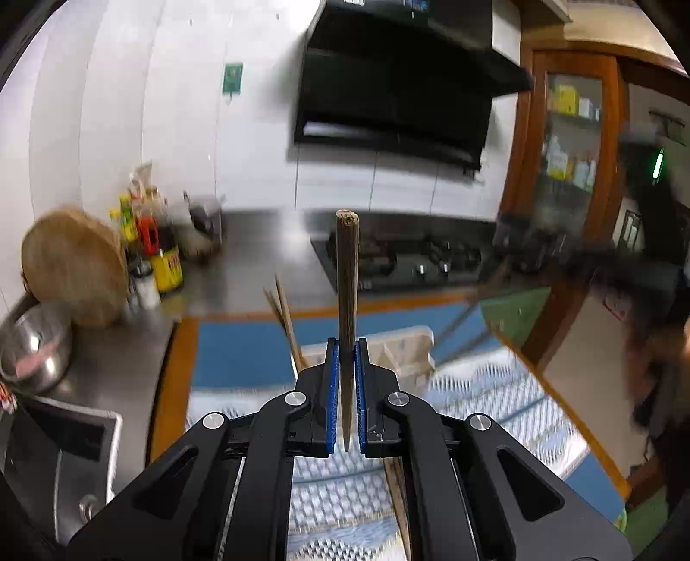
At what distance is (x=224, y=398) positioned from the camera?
369 millimetres

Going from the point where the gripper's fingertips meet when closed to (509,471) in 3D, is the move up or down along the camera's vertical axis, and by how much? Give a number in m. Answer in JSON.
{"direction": "down", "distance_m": 0.017}

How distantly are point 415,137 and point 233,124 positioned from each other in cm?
74.0

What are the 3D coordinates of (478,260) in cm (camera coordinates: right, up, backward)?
(56.2, 8.0, -105.5)

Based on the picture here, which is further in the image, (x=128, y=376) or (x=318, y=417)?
(x=128, y=376)

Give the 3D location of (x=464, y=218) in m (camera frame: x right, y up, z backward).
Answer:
(0.630, 0.330, -1.323)

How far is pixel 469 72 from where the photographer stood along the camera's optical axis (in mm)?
745

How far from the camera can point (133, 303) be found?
1.811ft

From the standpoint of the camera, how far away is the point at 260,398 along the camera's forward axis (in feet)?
1.267

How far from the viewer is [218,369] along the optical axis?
0.419 metres

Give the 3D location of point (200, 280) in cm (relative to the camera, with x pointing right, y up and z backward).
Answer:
(-43.9, -0.4, -70.7)

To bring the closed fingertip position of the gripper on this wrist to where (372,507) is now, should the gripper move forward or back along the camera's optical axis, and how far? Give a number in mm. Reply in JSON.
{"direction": "forward", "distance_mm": 117}

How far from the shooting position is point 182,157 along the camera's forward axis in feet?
2.608

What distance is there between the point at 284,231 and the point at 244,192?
229 millimetres

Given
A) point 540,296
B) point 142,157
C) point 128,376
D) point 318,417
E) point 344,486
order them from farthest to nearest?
point 540,296 > point 142,157 > point 128,376 > point 344,486 > point 318,417

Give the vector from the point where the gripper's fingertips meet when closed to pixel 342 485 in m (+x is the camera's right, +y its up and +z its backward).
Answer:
(-0.007, -0.239, -0.144)

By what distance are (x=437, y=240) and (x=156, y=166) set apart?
1209 mm

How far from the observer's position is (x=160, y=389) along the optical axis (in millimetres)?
369

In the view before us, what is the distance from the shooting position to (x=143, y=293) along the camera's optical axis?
534mm

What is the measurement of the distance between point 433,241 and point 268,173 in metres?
0.734

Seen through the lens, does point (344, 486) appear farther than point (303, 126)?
No

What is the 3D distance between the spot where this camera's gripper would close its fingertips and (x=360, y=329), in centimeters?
43.7

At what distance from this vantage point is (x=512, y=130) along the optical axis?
1.136 m

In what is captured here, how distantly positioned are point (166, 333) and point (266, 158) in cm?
72.7

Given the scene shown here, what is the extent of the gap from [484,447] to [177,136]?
1133mm

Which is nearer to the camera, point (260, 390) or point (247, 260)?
point (260, 390)

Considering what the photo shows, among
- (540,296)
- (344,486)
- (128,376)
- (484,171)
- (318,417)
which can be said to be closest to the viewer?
(318,417)
